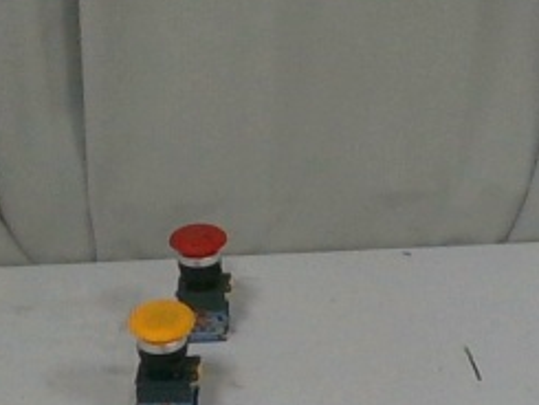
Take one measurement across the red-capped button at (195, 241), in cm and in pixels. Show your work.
True size ≈ 3.6 cm
Endpoints: (170, 241), (225, 241)
Size in pixels = 225 - 170 = 55 px
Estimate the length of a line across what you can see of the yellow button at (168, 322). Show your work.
True size ≈ 3.7 cm
Endpoints: (128, 322), (194, 322)
Size in pixels = 194 - 128 = 66 px
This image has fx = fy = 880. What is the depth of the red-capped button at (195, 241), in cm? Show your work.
Distance from the camera = focal length · true size / size in pixels = 880 · 3.6 / 55 = 57.6 cm
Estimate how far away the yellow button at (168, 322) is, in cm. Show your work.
Distance from the camera = focal length · true size / size in pixels = 880 · 3.7 / 66 = 49.3 cm
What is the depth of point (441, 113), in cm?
63.0
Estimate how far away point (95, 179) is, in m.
0.65
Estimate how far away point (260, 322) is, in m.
0.62
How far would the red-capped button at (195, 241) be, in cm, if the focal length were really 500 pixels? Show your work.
Distance from the camera = focal length · true size / size in pixels = 500 · 3.6 / 55 = 32.7 cm
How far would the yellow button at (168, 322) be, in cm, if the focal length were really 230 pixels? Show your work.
Distance from the camera = focal length · true size / size in pixels = 230 · 3.7 / 66 = 12.9 cm
